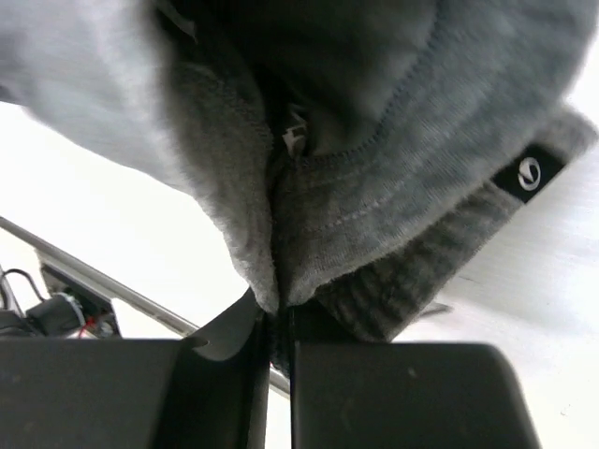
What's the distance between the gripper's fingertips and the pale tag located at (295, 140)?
63mm
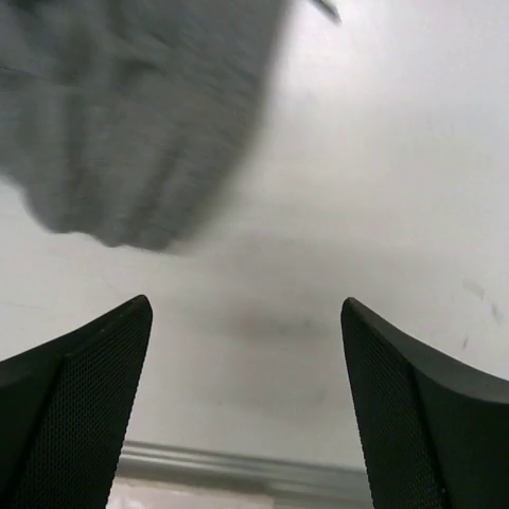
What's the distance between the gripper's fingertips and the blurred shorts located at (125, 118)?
134mm
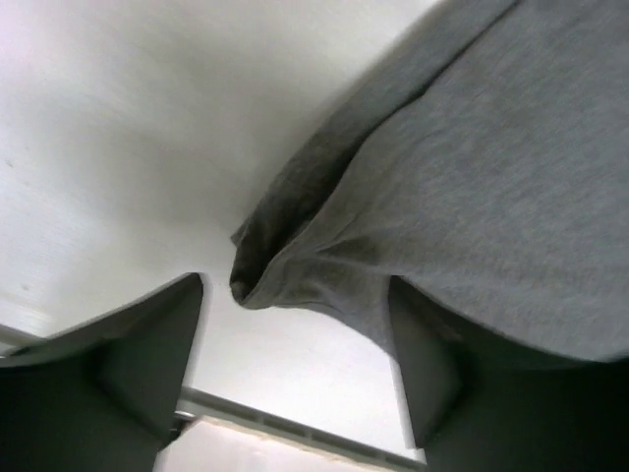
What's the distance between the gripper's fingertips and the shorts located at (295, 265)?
24mm
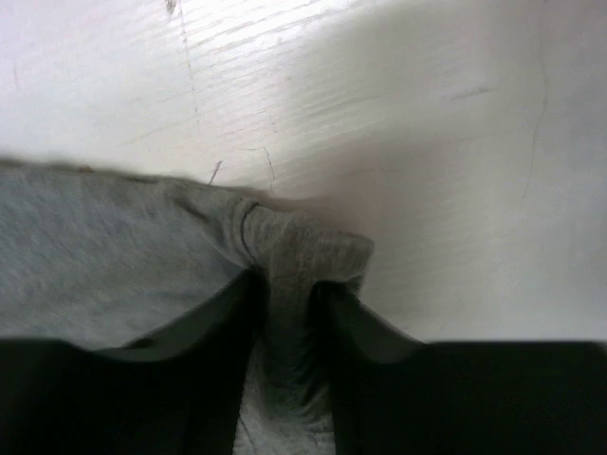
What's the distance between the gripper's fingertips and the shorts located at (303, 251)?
29mm
